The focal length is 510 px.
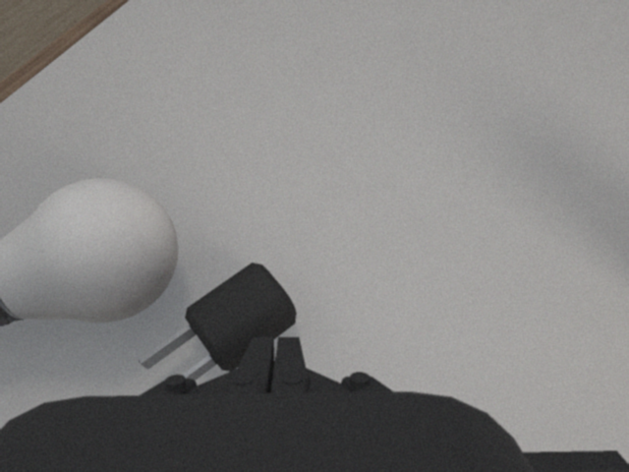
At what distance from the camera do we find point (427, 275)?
17.9cm

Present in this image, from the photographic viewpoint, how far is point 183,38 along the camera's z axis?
0.850 ft

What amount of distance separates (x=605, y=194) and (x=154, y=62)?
21.0cm

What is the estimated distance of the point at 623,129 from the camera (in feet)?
0.678

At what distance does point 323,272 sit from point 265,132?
0.074 m

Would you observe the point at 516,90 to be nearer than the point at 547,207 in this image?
No

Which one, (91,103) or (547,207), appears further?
(91,103)

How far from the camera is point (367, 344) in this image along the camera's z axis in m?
0.168

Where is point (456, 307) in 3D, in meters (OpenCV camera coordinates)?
(0.048, 0.024, 0.172)

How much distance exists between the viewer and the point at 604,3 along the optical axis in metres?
0.248

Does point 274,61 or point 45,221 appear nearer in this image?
point 45,221

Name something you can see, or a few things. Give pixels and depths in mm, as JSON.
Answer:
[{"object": "charger", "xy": [231, 320], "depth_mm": 154}, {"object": "bulb", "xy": [87, 255], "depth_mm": 144}]

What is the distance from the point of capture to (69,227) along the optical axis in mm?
145

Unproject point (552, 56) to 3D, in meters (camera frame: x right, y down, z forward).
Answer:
(0.109, -0.082, 0.232)

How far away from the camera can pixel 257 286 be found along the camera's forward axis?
15.9 centimetres

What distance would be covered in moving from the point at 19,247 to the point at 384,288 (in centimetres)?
11.6

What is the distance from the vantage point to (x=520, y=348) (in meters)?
0.163

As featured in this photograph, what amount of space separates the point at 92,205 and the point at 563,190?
16.6 cm
